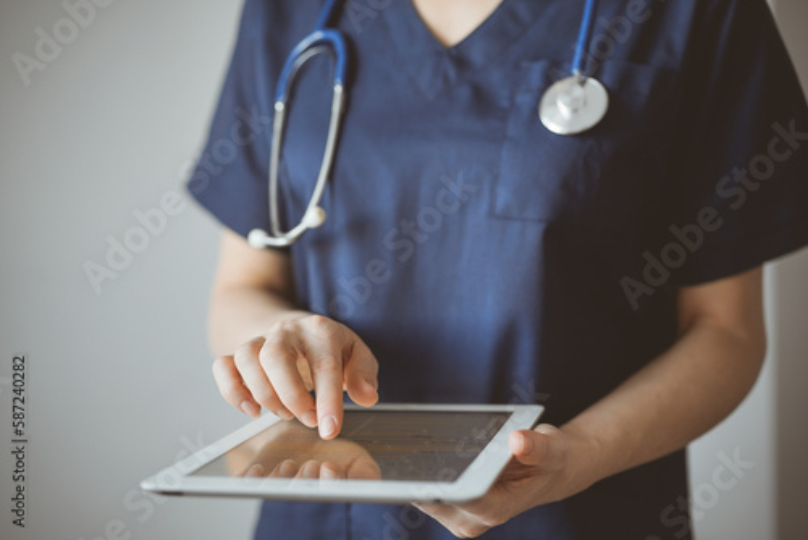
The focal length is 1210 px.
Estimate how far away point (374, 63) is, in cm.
90.0
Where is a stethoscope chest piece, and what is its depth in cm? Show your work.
Position in the image: (574, 105)
Edge pixels: (538, 117), (608, 92)
Span in the image = sqrt((608 - 538)^2 + (117 - 92)^2) = 74 px
True span ≈ 5.0 cm
Depth = focal length * true span / span in the image = 1210 * 5.0 / 74 = 81.8 cm
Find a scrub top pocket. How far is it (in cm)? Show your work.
Position in the image: (590, 156)
Edge pixels: (492, 209), (671, 101)
Span in the image = sqrt((671 - 492)^2 + (209 - 101)^2) = 209 px
True span ≈ 14.3 cm
Depth = focal length * true span / span in the image = 1210 * 14.3 / 209 = 82.8 cm
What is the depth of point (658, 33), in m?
0.846
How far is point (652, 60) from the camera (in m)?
0.842
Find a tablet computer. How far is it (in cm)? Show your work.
Position in the image: (357, 456)
Edge pixels: (141, 485), (535, 424)
Span in the image = sqrt((535 - 141)^2 + (485 - 424)^2) = 399 px
True span ≈ 22.5 cm
Depth = focal length * true span / span in the image = 1210 * 22.5 / 399 = 68.2 cm
